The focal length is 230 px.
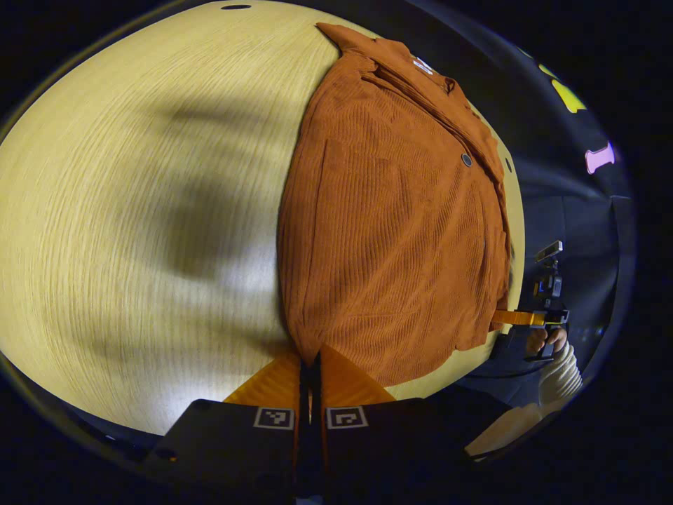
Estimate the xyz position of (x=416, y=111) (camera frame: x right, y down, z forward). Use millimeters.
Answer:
(106, -199, 215)

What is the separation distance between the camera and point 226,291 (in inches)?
4.86

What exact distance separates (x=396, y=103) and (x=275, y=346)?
29.7 centimetres

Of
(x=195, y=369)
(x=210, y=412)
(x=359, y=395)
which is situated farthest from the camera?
(x=195, y=369)

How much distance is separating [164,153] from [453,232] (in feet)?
0.948

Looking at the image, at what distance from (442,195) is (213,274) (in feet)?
0.787

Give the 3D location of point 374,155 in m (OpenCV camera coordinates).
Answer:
(0.034, -0.093, 0.172)

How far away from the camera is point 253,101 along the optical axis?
0.405ft

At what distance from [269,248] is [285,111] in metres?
0.122

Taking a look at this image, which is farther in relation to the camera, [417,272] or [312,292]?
[417,272]

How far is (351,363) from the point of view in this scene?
11.1 cm

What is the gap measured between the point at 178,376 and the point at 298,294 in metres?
0.113

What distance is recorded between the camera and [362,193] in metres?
0.164

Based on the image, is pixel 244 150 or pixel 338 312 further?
pixel 338 312

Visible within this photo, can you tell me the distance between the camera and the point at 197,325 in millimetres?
113

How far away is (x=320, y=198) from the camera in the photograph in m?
0.147

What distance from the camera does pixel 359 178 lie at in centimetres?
16.3

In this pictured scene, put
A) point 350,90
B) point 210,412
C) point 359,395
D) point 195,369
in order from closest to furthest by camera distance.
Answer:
1. point 210,412
2. point 359,395
3. point 195,369
4. point 350,90

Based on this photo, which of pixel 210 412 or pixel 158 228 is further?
pixel 158 228

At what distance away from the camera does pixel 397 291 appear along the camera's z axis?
0.189 meters

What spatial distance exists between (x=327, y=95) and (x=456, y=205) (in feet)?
0.646

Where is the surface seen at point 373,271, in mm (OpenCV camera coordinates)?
(28, 16, 166)

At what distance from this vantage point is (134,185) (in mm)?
87
